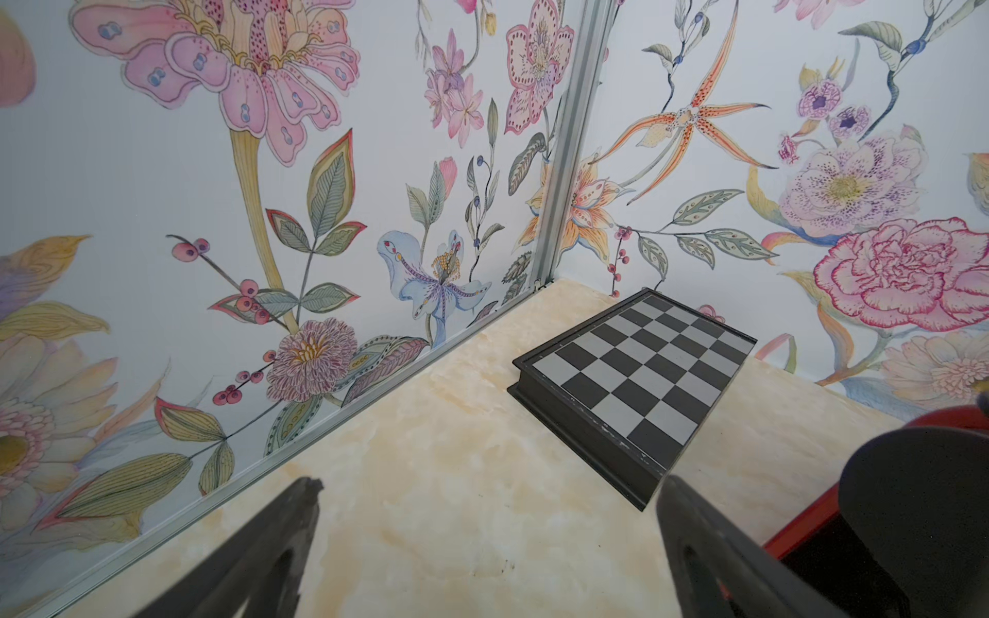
the chessboard seen at column 623, row 384 fingertip range (centimeters): 28.7
